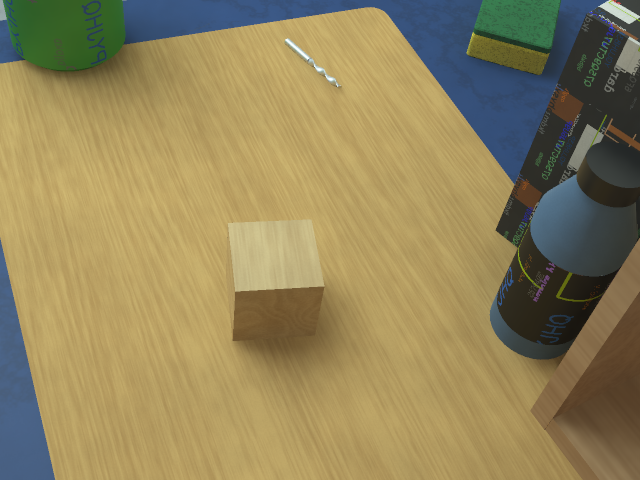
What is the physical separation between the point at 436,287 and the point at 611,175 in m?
0.14

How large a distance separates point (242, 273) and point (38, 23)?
24.1 cm

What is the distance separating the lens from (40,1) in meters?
0.52

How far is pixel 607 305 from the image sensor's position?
0.35 metres

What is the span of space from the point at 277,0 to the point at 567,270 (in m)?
0.36

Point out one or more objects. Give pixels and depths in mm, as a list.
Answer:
- bottle (569, 254): 390 mm
- block (273, 279): 413 mm

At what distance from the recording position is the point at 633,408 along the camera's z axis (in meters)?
0.43

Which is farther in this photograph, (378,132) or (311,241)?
(378,132)

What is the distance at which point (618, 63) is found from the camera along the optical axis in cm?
39.2

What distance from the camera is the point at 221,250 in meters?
0.48

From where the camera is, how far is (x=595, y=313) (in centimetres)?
36.2

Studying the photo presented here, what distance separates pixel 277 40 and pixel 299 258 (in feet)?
0.82

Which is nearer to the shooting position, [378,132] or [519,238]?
[519,238]

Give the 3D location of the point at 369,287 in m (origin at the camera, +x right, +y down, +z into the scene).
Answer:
(0.029, 0.028, 0.474)

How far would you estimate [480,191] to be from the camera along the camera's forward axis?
535mm

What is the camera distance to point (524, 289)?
0.42 m

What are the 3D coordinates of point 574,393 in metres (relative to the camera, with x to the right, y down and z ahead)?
(0.125, 0.075, 0.402)

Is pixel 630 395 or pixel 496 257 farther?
pixel 496 257
